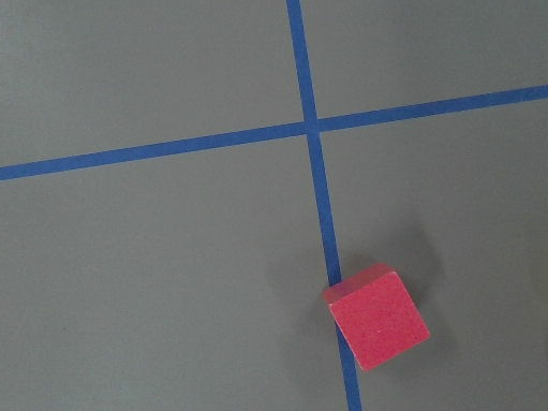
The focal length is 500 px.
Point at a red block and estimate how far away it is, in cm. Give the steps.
Location: (376, 316)
Endpoints: (354, 275), (397, 354)
Span in the image = sqrt((397 - 354)^2 + (354 - 275)^2) = 90 px
True span: about 6.1 cm
Depth = focal length * true span / span in the image = 500 * 6.1 / 90 = 33.9 cm
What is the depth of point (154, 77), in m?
0.380
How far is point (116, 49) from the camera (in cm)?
38.0
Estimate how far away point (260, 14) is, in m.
0.379
